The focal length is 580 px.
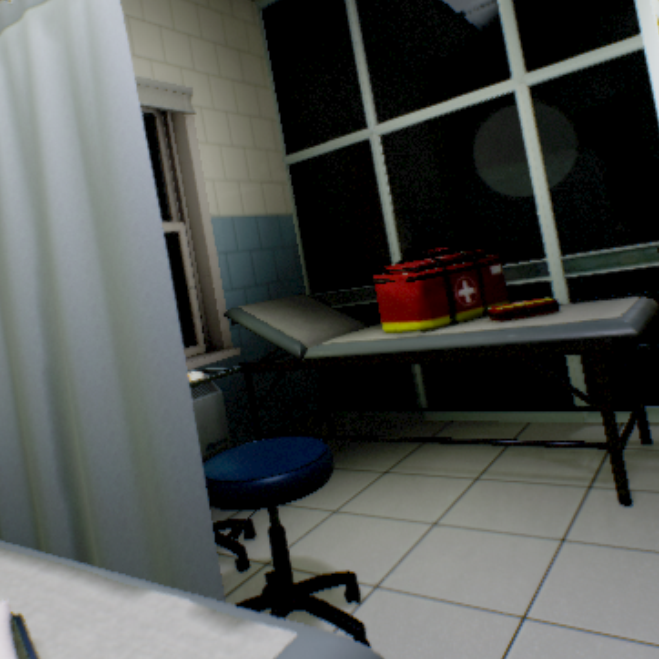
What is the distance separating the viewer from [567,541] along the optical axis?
2.28 metres

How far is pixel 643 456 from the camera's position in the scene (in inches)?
116

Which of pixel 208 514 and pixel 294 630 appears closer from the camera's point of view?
pixel 294 630

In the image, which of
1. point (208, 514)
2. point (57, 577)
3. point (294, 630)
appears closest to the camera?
point (294, 630)

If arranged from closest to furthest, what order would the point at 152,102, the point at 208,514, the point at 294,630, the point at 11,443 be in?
the point at 294,630, the point at 208,514, the point at 11,443, the point at 152,102

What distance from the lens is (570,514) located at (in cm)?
249

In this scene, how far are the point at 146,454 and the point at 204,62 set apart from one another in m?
3.34

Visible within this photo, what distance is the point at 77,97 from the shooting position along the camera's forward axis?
1153mm

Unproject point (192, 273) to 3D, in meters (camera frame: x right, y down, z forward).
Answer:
(-0.90, -0.37, 3.68)

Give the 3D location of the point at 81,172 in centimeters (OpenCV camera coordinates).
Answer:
(-55, -35, 120)

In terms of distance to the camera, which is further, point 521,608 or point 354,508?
point 354,508

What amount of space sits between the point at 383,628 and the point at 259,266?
8.60 ft

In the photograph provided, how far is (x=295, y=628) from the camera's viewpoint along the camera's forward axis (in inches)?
26.8

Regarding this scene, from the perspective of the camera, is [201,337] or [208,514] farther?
[201,337]

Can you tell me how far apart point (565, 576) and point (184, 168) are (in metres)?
2.94

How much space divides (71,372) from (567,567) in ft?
5.70

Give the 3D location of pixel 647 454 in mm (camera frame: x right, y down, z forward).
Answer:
(1486, 564, 2970)

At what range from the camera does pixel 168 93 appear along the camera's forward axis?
3387 mm

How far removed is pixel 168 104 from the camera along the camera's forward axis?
3.38 metres

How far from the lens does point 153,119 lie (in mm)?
3586

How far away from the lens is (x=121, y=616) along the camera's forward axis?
29.4 inches

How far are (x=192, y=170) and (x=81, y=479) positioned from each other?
2638mm

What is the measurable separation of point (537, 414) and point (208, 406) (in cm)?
198
